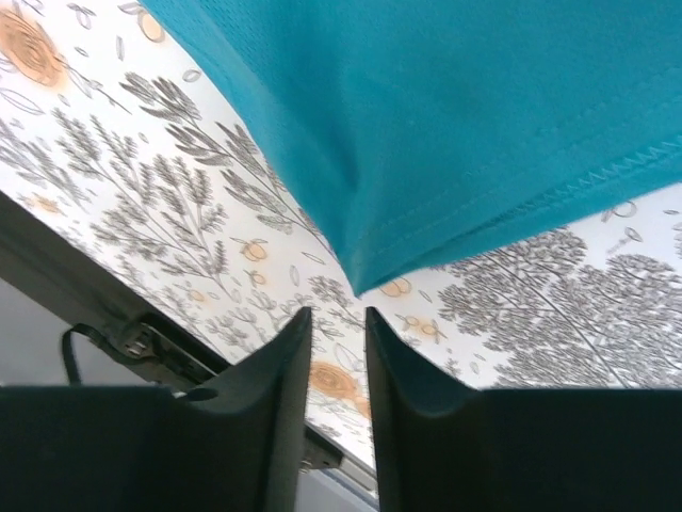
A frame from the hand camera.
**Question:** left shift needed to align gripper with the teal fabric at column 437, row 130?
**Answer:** No.

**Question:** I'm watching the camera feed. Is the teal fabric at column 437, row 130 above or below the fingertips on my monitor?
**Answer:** Above.

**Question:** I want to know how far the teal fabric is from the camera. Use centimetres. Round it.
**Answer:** 13cm.

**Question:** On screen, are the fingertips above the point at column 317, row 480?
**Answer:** Yes.

